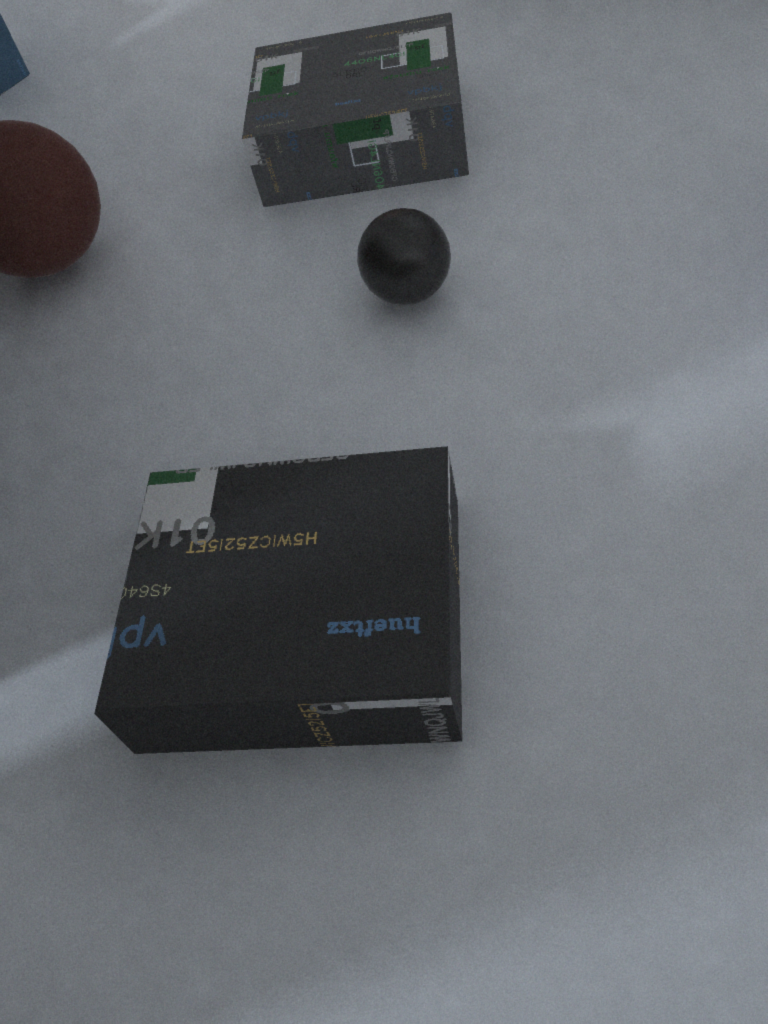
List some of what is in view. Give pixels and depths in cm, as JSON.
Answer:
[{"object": "ball", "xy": [403, 256], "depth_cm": 30.1}]

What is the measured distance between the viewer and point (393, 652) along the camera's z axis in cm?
21.5

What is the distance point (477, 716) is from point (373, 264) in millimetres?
153

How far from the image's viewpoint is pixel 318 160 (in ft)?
1.175

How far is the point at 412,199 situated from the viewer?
0.361 meters

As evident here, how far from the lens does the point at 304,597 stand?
22.9 centimetres

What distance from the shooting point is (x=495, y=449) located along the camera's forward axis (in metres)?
0.280

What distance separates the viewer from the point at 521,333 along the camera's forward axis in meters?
0.308

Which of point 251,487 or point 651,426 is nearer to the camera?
point 251,487

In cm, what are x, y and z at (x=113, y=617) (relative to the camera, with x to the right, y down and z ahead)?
(-7.7, 3.0, 26.8)

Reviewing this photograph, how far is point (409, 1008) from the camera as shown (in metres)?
0.195

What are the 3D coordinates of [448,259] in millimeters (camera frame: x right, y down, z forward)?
(21, -84, 311)

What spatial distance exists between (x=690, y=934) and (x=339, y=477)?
0.135m

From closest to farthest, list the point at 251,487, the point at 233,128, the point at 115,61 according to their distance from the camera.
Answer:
the point at 251,487
the point at 233,128
the point at 115,61

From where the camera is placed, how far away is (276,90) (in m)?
0.366

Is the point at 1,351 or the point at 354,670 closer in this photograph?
the point at 354,670

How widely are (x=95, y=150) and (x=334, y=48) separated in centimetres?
12.3

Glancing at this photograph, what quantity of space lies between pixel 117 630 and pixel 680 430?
16.7 centimetres
